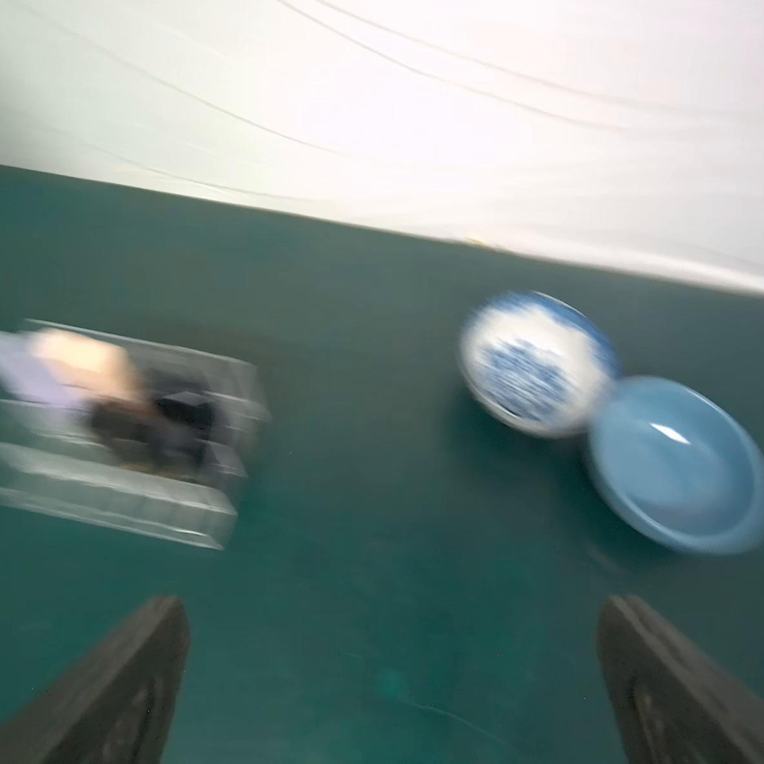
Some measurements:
Along the line the hand is pointing, how far ahead of the fingertips does the smooth round bowl at (677, 461) lie? about 21.4 centimeters
How far do I need to slide sideways to line up with the smooth round bowl at (677, 461)? right 22.6 centimeters
Say whether the blue-and-white bowl at (540, 362) is less than 20 centimeters from the pincer tips. no
